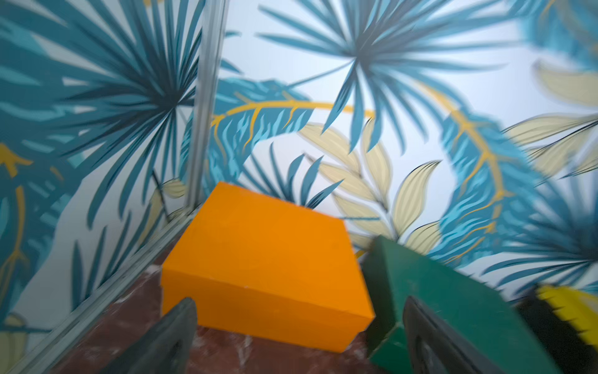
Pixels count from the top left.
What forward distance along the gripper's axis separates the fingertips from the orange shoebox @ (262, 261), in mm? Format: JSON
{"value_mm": 204}
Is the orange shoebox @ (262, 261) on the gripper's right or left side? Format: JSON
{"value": "left"}
